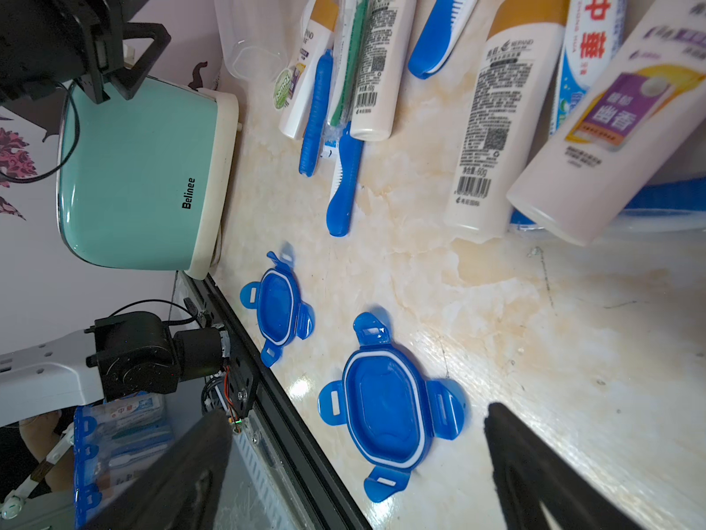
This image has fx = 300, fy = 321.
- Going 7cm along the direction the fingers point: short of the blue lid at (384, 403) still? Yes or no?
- Yes
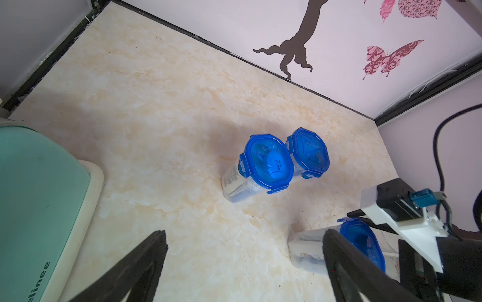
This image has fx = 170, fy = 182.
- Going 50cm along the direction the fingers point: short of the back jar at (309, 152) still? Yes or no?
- No
